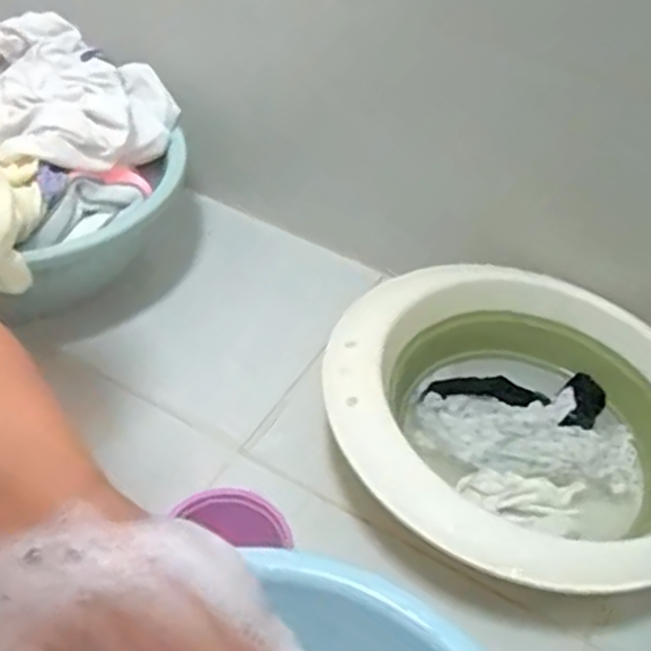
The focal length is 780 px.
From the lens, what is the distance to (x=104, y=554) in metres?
0.223

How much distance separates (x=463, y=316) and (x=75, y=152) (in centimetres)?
37.6

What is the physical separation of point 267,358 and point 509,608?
0.447 m

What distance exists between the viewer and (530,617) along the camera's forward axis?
59.4 centimetres

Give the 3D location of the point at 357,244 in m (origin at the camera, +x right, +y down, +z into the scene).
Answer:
(0.035, -0.089, 0.855)

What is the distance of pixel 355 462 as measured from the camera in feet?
1.830

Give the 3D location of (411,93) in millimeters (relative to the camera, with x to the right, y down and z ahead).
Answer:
(80, -215, 714)

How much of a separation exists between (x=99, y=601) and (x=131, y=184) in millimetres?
540

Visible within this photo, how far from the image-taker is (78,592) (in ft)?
0.721

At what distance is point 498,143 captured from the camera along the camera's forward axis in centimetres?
71.5

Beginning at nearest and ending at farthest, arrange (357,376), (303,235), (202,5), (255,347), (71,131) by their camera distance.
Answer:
(357,376) < (71,131) < (202,5) < (303,235) < (255,347)

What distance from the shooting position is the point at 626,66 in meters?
0.558

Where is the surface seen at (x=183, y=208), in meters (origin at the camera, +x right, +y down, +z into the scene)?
(-0.168, -0.139, 0.915)

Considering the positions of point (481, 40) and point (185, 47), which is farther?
point (185, 47)

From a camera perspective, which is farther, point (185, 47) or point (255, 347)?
point (255, 347)

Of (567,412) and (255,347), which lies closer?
(567,412)

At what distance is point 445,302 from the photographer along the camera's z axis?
0.711 meters

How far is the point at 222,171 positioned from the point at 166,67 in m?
0.129

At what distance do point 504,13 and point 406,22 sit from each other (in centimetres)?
10.8

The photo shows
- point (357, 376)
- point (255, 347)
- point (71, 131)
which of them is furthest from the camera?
point (255, 347)

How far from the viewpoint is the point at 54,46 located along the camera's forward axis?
0.728 metres

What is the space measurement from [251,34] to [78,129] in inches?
8.40

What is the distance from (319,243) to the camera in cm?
87.0
